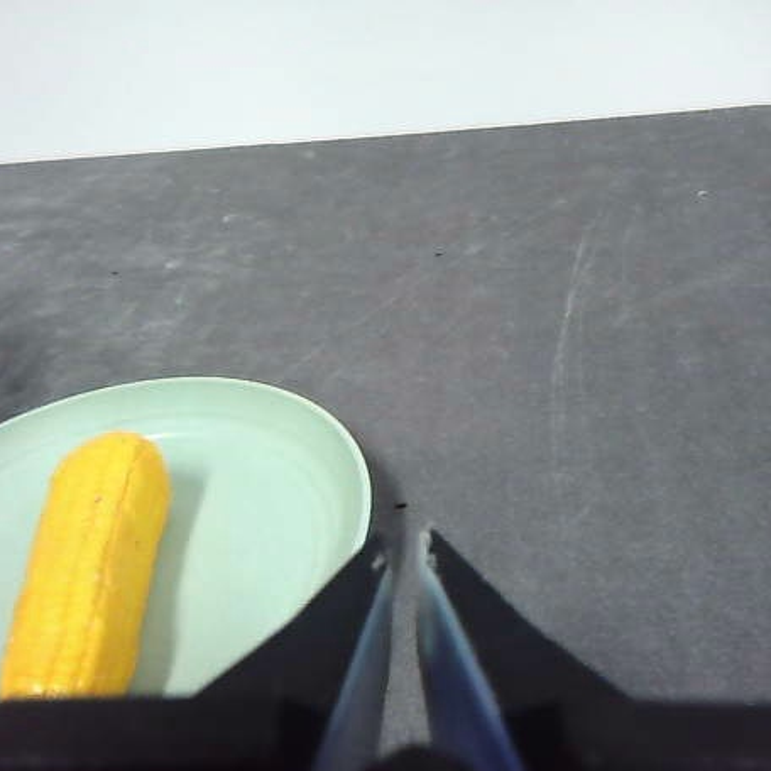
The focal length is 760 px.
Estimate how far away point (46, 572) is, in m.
0.246
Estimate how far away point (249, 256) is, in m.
0.545
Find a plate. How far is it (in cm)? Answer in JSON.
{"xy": [269, 481], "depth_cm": 32.5}
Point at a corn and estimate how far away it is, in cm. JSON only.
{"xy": [75, 634], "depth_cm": 22.7}
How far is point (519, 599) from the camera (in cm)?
26.9
